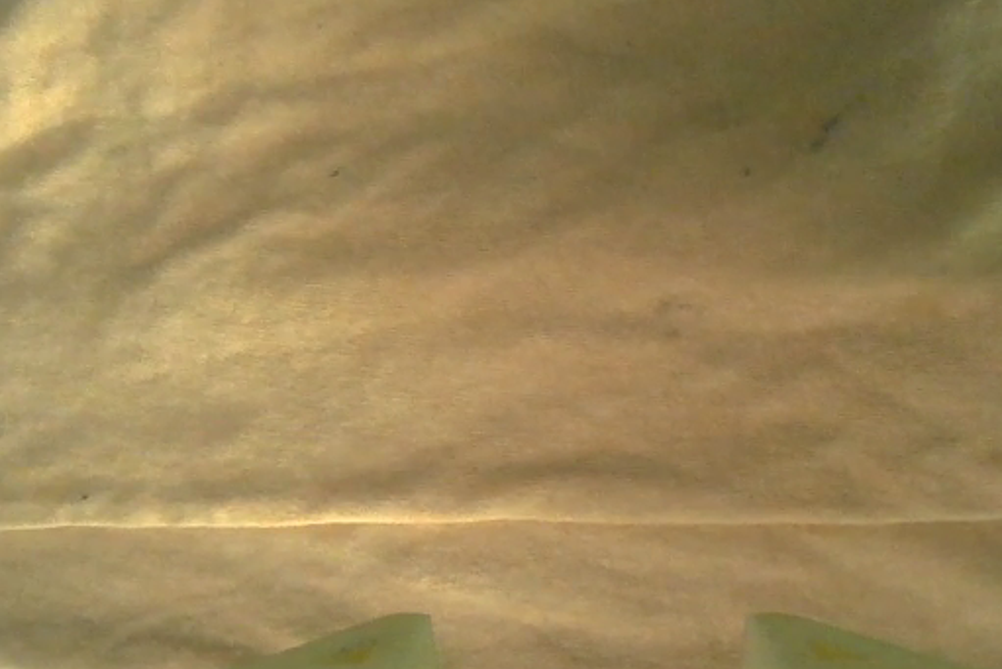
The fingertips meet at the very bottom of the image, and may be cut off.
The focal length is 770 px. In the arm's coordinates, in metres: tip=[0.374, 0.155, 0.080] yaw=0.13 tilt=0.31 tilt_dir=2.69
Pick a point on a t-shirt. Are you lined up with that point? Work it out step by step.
T-shirt: pixel (573, 279)
Where the gripper would land: (670, 440)
Offset right in the image ≈ -0.020 m
Offset up in the image ≈ 0.033 m
Image right, in the arm's axes = (cos(yaw), sin(yaw)) = (cos(0.13), sin(0.13)) = (0.992, 0.130)
Image up, in the arm's axes = (-sin(yaw), cos(yaw)) = (-0.130, 0.992)
Move = offset right × image right + offset up × image up = -0.020 × (0.992, 0.130) + 0.033 × (-0.130, 0.992) = (-0.024, 0.030) m
New position = tip + move = (0.374, 0.155) + (-0.024, 0.030) = (0.350, 0.185) m
Distance to move = √((-0.024)² + 0.030²) = 0.038 m
Lined up (within 0.02 m)? 0.038 ≥ 0.02, so no
